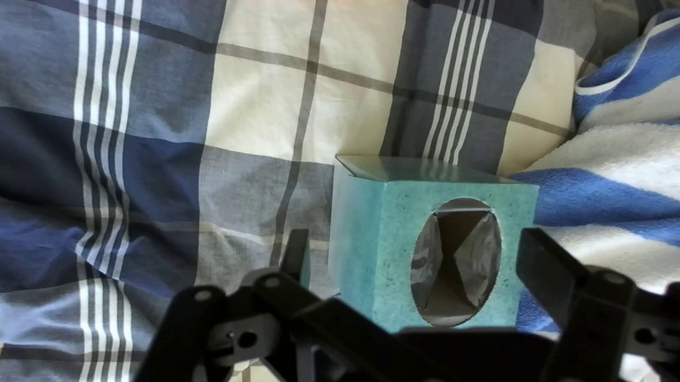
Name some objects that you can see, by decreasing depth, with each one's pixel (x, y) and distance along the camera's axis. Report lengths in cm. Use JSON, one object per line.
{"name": "blue white striped towel", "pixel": [610, 194], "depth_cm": 37.0}
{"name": "plaid blanket", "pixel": [150, 150], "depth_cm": 30.9}
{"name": "teal tissue box", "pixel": [414, 242], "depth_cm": 24.3}

